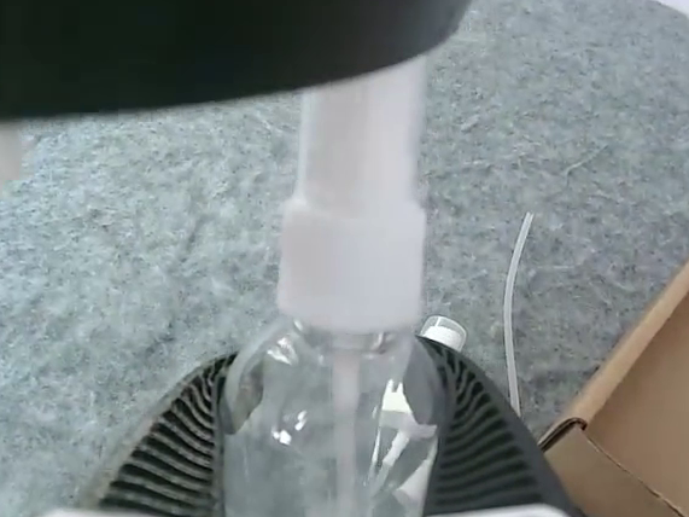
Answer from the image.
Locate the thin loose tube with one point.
<508, 308>
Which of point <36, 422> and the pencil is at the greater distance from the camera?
I can't spot any pencil.
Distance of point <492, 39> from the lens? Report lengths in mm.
366 millimetres
